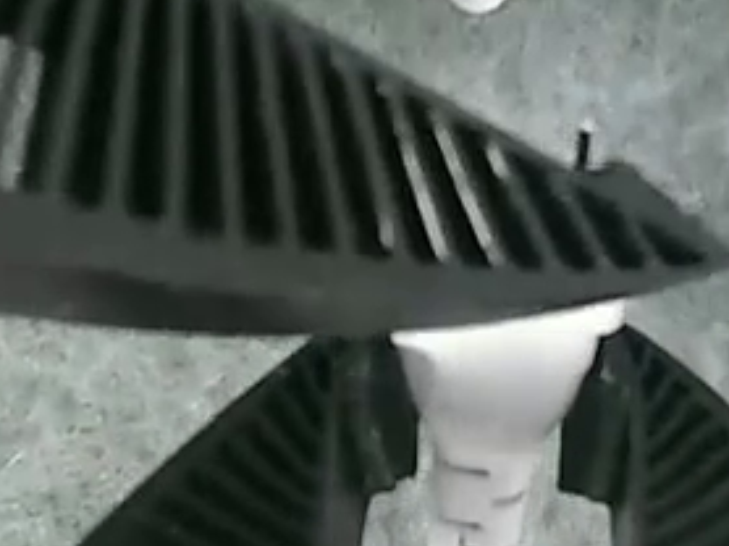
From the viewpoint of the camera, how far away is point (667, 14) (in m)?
0.165

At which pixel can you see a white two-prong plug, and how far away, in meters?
(483, 455), 0.124 meters

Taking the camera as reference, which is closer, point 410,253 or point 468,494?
point 410,253

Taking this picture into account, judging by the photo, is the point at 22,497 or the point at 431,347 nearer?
the point at 431,347

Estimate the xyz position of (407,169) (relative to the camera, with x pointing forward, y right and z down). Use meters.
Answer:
(0.078, 0.003, -0.007)

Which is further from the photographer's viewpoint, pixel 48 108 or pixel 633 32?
pixel 633 32

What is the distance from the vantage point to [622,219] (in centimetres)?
8.5

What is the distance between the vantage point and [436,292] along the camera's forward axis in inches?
3.06

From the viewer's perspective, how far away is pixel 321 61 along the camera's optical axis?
7.6 centimetres

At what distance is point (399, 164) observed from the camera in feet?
0.256

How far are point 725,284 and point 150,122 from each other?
0.422 ft

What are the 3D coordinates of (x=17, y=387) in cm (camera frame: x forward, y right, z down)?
(19.7, -5.2, 1.7)

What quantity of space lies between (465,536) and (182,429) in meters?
0.079

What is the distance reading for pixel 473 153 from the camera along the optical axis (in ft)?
0.263

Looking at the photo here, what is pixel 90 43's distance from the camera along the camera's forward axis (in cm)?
7.1

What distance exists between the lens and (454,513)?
0.418 feet
